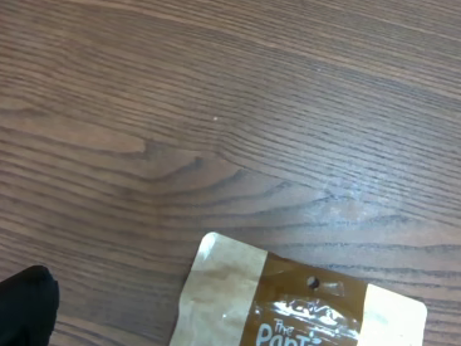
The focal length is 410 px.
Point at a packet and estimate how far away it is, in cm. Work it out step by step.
Location: (276, 315)
Endpoints: (180, 301), (417, 301)
Apparent span = 417 - 180 = 237 px
True span ~ 15.5 cm
Depth = focal length * true span / apparent span = 410 * 15.5 / 237 = 26.8 cm
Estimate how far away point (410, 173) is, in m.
0.284
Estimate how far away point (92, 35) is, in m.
0.289
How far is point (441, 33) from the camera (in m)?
0.300
